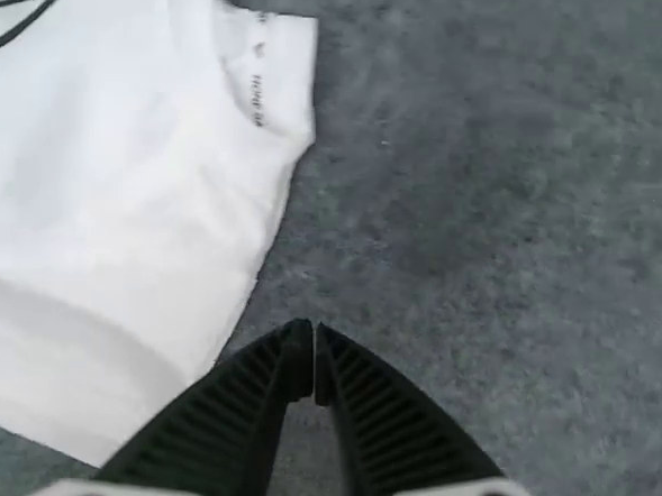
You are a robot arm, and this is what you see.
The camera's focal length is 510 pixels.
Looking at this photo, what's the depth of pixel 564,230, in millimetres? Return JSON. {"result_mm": 269}
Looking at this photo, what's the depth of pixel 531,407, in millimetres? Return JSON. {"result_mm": 267}
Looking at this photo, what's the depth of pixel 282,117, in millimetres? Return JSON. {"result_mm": 219}
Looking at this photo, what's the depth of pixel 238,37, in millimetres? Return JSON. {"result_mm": 211}
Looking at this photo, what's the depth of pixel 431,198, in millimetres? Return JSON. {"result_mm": 255}
